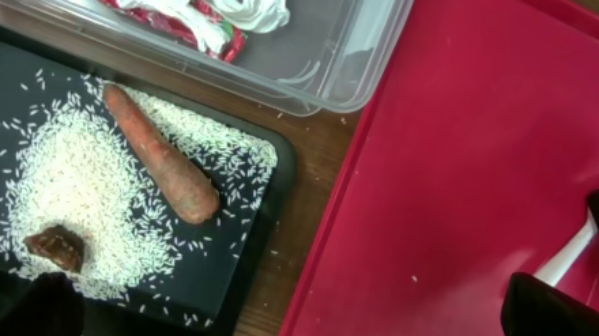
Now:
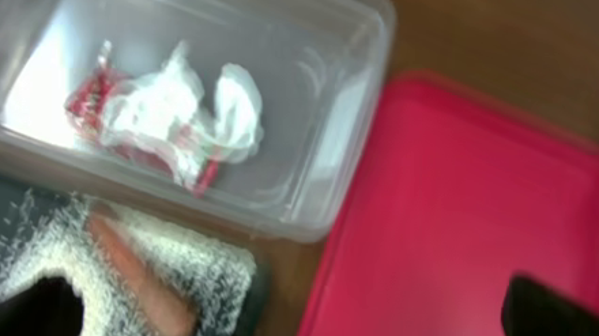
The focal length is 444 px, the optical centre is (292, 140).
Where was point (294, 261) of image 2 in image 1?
[322, 142]
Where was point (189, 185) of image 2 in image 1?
[215, 54]
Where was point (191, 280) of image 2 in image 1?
[215, 155]
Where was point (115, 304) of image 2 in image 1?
[139, 176]
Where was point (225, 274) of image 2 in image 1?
[250, 151]
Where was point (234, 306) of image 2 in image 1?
[260, 184]
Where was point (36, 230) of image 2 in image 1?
[54, 97]
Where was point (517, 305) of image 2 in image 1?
on the gripper
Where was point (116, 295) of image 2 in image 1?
[140, 168]
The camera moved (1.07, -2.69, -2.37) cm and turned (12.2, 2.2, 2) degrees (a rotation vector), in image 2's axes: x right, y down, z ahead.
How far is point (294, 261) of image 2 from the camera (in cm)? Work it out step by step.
Match in image 1: (322, 142)
Lens distortion: small
Corrected for the turn = (322, 142) rotated by (-12.2, -2.2, -2) degrees = (307, 237)
Shift in y = 237 − 261 = -24 px
Pixels from centre = 237 − 140 = 97 px
Depth = (focal length × move down − pixels from centre × move ahead) / shift = (444 × (-2.69) − 97 × (-2.37)) / (-24) = (-1194.36 − (-229.89)) / (-24) = -964.47 / (-24) = 40.2 cm
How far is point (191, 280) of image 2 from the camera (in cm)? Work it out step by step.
Match in image 1: (215, 155)
Lens distortion: small
Corrected for the turn = (215, 155) rotated by (-12.2, -2.2, -2) degrees = (197, 255)
Shift in y = 255 − 280 = -25 px
Pixels from centre = 255 − 140 = 115 px
Depth = (focal length × move down − pixels from centre × move ahead) / shift = (444 × (-2.69) − 115 × (-2.37)) / (-25) = (-1194.36 − (-272.55)) / (-25) = -921.81 / (-25) = 36.9 cm
